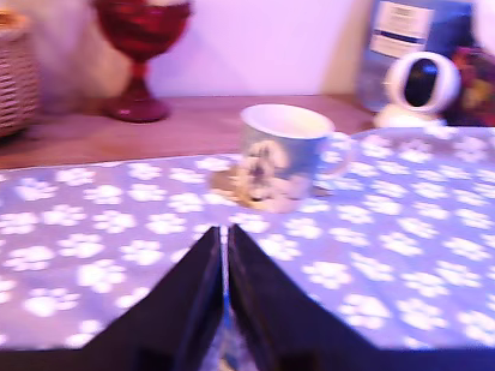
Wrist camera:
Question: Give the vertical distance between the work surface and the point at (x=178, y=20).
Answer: Its height is 127 mm.

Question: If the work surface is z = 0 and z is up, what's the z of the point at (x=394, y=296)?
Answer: It's 0 mm up.

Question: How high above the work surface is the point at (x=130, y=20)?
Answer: Its height is 124 mm.

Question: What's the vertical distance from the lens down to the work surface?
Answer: It's 253 mm up.

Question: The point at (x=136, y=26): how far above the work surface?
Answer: Its height is 117 mm.

